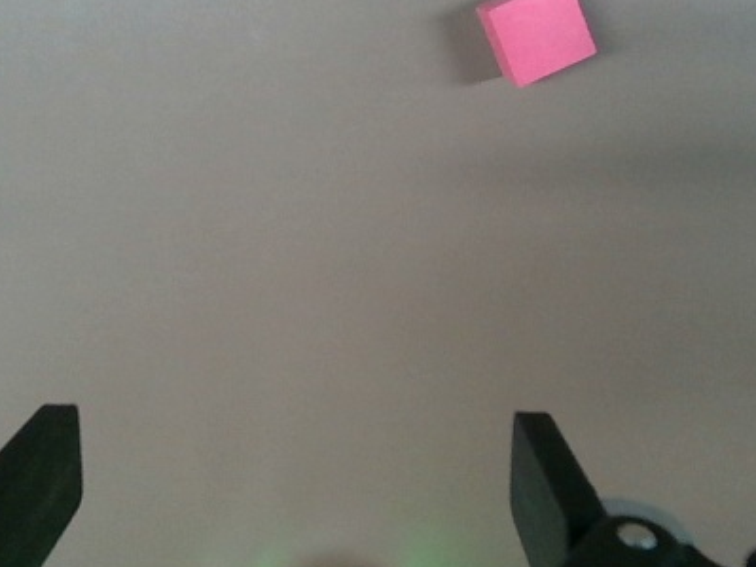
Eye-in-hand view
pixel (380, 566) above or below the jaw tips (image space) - below
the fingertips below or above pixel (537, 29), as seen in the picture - below
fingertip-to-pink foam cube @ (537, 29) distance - 16 in
